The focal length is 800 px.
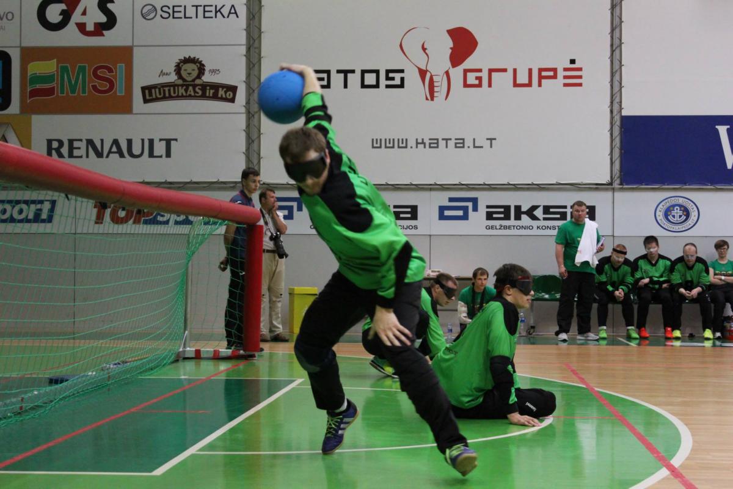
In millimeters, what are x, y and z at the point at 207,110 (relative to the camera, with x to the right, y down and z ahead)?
(-2823, -2379, 14180)

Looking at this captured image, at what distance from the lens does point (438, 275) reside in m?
7.85

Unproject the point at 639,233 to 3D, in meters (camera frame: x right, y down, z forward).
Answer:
(4.66, -0.19, 13.63)

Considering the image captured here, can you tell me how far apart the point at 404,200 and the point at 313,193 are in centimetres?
1034

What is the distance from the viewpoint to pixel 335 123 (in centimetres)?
1401

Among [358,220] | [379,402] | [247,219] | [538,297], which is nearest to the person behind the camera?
[358,220]

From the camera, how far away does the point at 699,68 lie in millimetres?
13570

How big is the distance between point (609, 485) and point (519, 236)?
33.5 feet

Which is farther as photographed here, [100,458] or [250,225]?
[250,225]

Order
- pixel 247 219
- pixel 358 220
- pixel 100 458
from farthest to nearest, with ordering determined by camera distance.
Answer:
pixel 247 219 → pixel 100 458 → pixel 358 220

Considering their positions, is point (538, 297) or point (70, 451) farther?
point (538, 297)

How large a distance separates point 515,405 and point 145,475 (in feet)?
8.02

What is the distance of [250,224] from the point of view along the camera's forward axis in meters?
9.12

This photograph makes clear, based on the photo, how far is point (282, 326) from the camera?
14289mm

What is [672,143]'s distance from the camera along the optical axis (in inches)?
534

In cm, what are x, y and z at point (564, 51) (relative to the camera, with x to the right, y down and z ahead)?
(339, -332, 1372)

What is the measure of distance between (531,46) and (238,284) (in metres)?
7.20

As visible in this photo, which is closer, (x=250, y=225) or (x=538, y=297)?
(x=250, y=225)

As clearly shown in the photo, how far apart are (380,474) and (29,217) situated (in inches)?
444

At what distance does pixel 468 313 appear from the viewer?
404 inches

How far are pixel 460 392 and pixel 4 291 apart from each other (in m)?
11.5

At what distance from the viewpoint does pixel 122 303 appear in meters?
13.8

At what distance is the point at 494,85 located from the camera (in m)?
13.8
